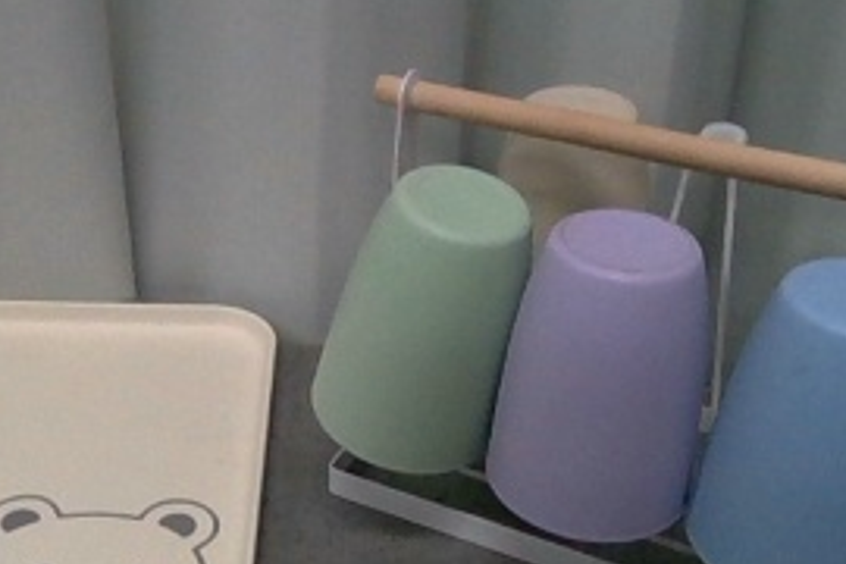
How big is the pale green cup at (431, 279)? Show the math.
Physical size: about 12.4 cm
Edges: (385, 468), (460, 167)
Size in pixels = sqrt((460 - 385)^2 + (468 - 167)^2) = 310 px
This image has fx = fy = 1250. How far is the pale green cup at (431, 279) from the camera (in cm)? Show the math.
Distance from the camera = focal length * physical size / size in pixels = 1250 * 12.4 / 310 = 50.0 cm
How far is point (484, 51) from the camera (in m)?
0.63
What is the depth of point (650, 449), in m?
0.45
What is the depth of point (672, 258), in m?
0.42
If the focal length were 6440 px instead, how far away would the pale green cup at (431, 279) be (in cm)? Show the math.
Distance from the camera = focal length * physical size / size in pixels = 6440 * 12.4 / 310 = 257.6 cm
